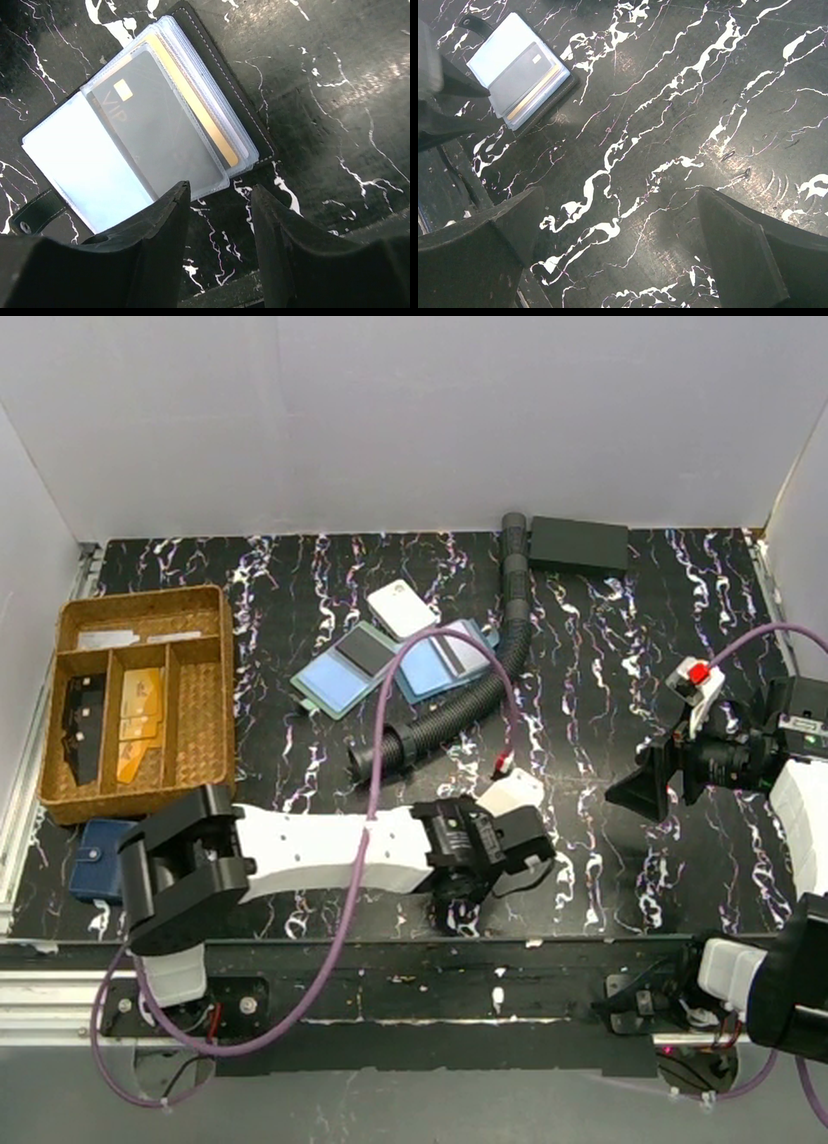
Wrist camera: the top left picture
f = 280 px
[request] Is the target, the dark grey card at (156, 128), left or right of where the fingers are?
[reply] Left
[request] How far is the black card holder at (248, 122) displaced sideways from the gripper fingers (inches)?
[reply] 0.7 in right
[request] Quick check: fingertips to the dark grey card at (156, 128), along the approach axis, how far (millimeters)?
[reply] 37 mm
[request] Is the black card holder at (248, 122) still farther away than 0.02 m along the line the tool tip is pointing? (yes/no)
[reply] Yes
